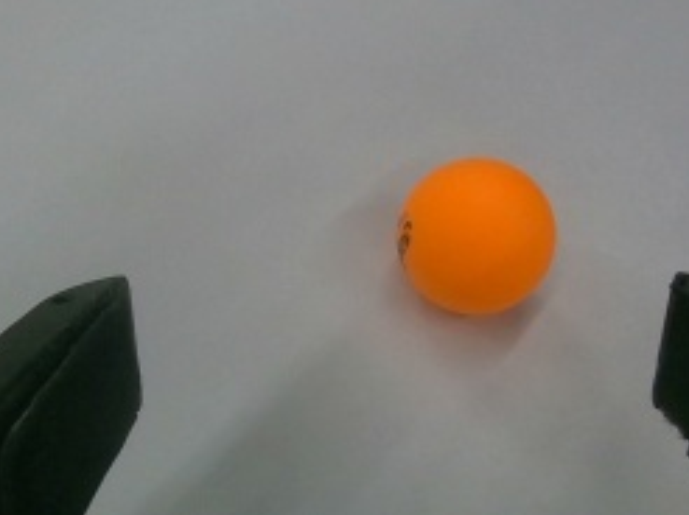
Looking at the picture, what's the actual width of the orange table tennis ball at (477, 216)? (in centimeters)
Around 3.8 cm, I'd say.

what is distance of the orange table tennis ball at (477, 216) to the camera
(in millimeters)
141 mm or so.

